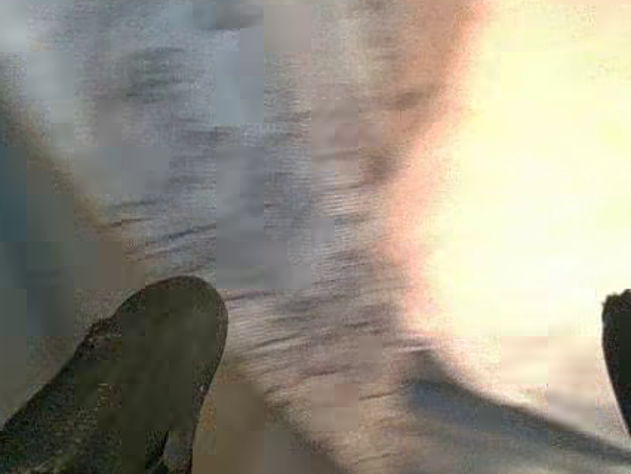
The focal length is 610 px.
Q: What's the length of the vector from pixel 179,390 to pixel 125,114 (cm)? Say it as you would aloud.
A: Fifteen centimetres.
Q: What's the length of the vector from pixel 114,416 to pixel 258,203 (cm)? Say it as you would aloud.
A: Seventeen centimetres.
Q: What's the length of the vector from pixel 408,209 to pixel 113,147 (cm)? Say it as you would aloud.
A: Twenty-eight centimetres.
